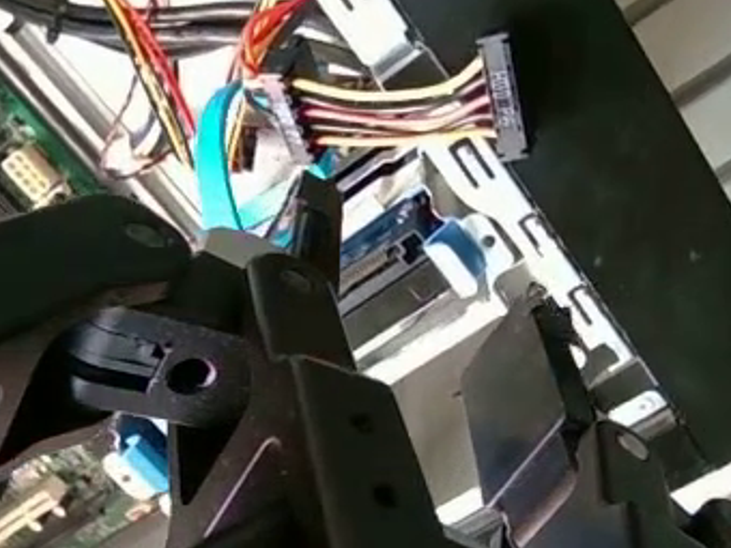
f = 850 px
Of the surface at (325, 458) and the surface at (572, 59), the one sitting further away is the surface at (572, 59).
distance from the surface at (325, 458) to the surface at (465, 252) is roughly one hundred thirty-three millimetres
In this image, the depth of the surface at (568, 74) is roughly one hundred seventy-eight millimetres.
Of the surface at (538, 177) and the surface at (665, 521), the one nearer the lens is the surface at (665, 521).
